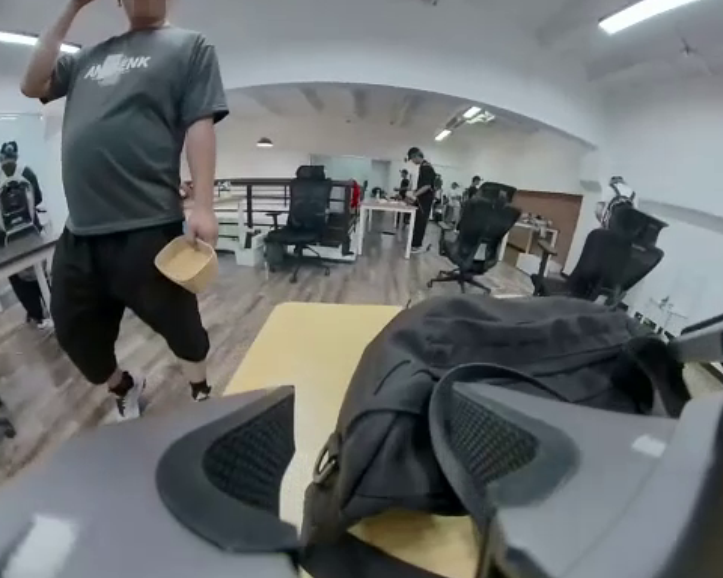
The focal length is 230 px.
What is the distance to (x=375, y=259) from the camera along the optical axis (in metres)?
3.226

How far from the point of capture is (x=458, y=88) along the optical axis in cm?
204.1

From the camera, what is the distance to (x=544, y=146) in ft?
11.241

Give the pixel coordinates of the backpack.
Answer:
(506,349)

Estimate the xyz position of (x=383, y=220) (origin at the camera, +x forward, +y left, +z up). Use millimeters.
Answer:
(5555, -538, 1736)

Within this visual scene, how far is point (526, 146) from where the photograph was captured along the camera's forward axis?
4011mm

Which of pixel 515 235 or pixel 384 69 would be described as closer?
pixel 384 69

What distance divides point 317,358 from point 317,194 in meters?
2.520

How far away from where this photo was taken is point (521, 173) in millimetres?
4349

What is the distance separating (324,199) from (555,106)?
3.468 metres

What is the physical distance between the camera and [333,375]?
0.924 ft

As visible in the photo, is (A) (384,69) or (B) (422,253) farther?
(B) (422,253)

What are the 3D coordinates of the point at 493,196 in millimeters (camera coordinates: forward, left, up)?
(1575, -1060, 751)

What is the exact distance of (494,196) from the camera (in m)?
1.569

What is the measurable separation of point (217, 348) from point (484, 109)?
3.856 m

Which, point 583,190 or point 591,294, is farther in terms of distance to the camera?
point 583,190

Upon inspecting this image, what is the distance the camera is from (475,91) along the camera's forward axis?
2.032m

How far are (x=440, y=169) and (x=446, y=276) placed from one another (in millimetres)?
3635
